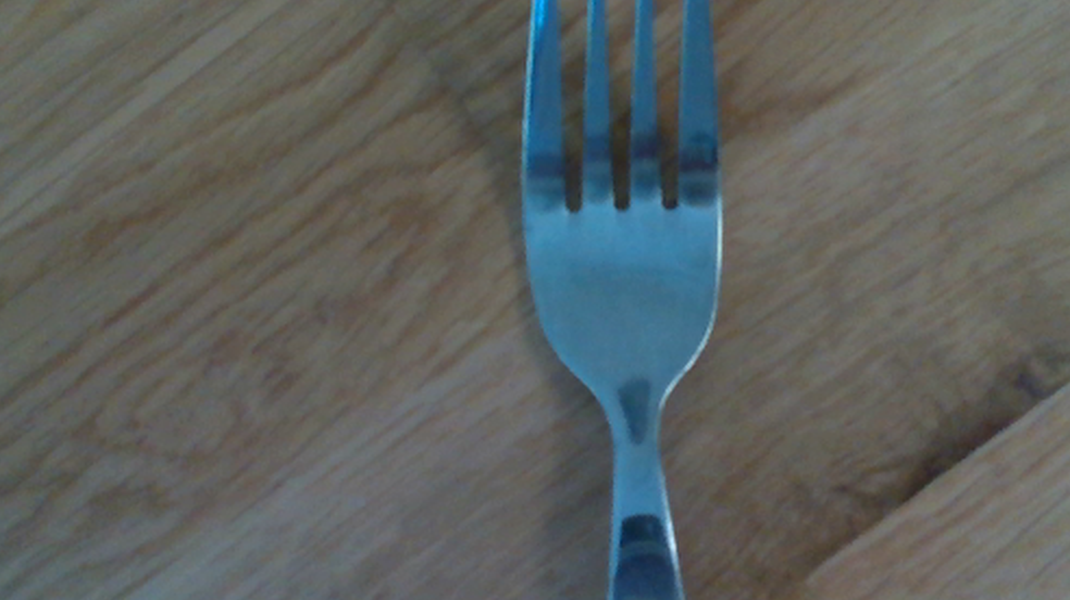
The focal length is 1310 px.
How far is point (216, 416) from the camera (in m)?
0.177
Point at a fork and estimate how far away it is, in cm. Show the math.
Position in the image: (623, 275)
Opposite edges: (549, 340), (707, 340)
Span in pixels = 707 - 549 = 158 px
True span ≈ 2.1 cm
Depth = focal length × true span / span in pixels = 1310 × 2.1 / 158 = 17.4 cm
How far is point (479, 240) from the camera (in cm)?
18.1
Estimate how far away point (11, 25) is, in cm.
18.6
